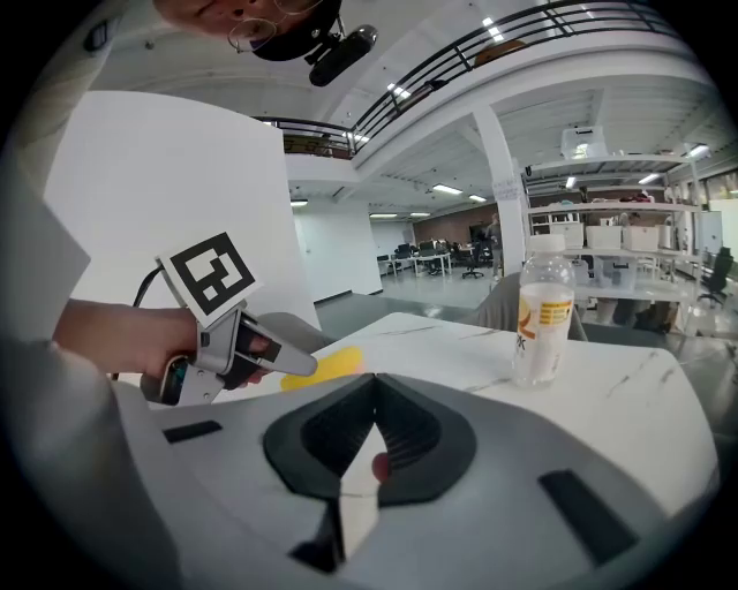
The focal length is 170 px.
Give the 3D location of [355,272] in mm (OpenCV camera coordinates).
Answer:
(-456, -433, 4633)

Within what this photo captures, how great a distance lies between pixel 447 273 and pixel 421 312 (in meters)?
3.20

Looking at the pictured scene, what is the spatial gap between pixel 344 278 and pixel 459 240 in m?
3.96

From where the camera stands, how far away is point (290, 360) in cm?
16.7

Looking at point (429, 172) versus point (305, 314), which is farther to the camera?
point (429, 172)

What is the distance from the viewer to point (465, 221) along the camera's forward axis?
5127 mm

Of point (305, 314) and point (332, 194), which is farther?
point (332, 194)

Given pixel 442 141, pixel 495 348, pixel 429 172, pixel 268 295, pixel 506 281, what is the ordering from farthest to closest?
pixel 429 172, pixel 442 141, pixel 268 295, pixel 506 281, pixel 495 348

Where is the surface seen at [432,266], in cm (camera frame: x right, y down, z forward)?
(206.1, -74.8, 574.1)

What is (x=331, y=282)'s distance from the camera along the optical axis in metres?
4.26

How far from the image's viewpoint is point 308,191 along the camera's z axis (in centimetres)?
348.7

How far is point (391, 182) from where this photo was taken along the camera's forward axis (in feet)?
11.57

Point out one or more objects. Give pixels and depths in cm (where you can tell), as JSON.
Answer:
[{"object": "bottle", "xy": [541, 304]}, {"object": "cob", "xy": [324, 369], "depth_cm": 26.4}]

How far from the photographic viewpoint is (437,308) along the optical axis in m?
2.91

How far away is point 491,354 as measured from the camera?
0.27 meters

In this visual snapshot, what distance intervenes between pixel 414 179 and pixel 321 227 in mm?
2555

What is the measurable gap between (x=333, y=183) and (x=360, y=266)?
2.29 meters

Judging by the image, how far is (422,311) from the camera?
2.86 meters
